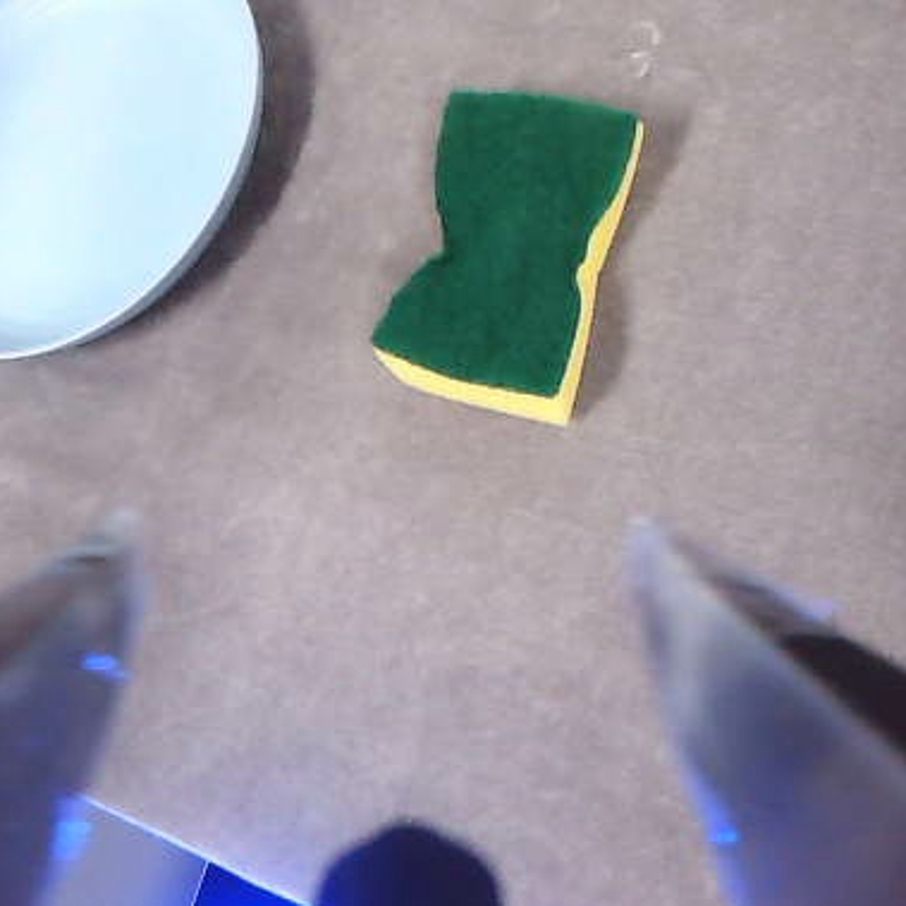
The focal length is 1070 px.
> Tell me the sideways offset of the sponge at (486,331) relative to the end effector.
right 3.0 cm
> How far must I push the gripper forward so the fingertips line up with the light-blue plate at (56,154)?
around 35.1 cm
> In this wrist-cam shot, is the light-blue plate at (56,154) on the left or the right side of the fingers?
left
> How deep is the sponge at (486,331) relative to the fingertips, in the gripper's pointing direction?
around 20.1 cm
